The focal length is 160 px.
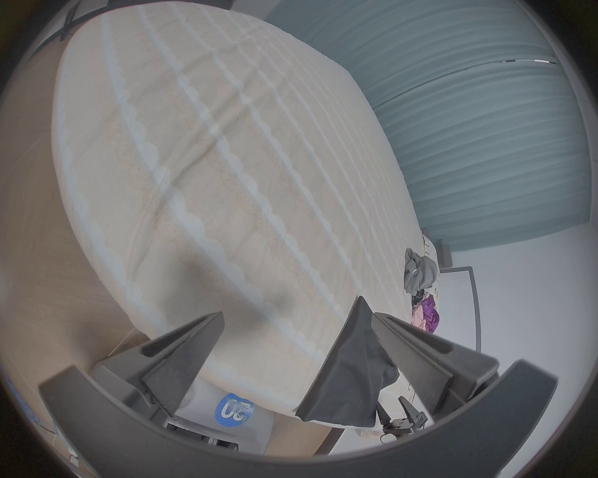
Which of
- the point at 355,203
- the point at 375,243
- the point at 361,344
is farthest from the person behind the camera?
the point at 375,243

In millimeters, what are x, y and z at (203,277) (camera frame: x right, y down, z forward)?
(-82, 33, 126)

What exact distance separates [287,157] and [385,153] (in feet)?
2.605

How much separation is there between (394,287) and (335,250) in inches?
13.31

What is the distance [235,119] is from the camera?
16.6cm

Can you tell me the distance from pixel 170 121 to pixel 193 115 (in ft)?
0.090

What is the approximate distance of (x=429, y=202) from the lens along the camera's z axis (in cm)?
130.5

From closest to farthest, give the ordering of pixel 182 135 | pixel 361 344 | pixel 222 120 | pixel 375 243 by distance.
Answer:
pixel 182 135, pixel 222 120, pixel 361 344, pixel 375 243

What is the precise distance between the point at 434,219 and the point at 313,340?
188.3cm

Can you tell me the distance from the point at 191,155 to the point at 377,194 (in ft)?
1.571

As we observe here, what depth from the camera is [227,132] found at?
15.8cm

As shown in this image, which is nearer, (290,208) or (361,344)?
(290,208)

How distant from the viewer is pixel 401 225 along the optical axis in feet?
2.145

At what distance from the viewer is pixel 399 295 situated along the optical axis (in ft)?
1.613

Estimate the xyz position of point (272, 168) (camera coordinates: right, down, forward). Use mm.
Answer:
(-33, -92, 197)

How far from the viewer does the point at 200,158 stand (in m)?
0.134

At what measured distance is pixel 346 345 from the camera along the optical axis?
8.81 inches

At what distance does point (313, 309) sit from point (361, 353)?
156mm

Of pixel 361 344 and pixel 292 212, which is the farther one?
pixel 361 344

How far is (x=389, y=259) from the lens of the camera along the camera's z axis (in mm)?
450

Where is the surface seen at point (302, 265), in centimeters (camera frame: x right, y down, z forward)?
(0.5, 3.3, 20.6)

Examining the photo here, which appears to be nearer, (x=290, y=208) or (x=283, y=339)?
(x=283, y=339)

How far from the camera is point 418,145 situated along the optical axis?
108.6 cm
